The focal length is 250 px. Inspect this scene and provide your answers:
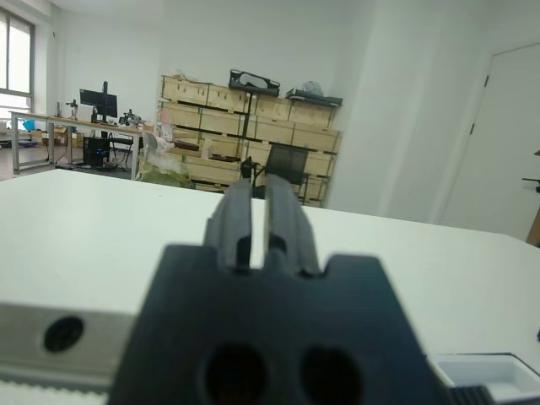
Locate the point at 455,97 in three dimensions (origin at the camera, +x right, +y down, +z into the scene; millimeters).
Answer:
(2046, -1099, 2537)

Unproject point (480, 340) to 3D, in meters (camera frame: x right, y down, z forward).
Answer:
(0.237, 0.146, 0.256)

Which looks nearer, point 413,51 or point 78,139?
point 413,51

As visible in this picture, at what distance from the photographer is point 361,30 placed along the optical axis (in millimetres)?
2709

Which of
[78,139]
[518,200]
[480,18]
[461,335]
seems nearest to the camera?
[461,335]

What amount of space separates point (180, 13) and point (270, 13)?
116.2 centimetres

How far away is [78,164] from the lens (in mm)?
3349

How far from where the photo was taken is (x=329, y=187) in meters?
3.015

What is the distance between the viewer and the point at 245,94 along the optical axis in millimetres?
3094

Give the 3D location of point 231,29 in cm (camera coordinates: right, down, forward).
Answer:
(-33.4, -226.5, 321.3)

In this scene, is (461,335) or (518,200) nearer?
(461,335)

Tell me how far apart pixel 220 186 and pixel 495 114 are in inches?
109.60

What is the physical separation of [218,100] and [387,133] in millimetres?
2010

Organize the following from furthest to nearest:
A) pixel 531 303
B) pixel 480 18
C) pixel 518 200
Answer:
pixel 480 18, pixel 518 200, pixel 531 303

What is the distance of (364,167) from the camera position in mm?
2798

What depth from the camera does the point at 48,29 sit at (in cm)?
348.6

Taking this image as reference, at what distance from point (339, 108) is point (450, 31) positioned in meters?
1.261

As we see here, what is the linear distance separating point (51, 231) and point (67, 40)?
476.5cm

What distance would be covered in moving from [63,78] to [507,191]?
5557 mm

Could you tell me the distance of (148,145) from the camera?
7.918ft

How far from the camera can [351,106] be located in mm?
2697

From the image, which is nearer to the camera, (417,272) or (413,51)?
(417,272)

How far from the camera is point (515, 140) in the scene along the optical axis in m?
2.036
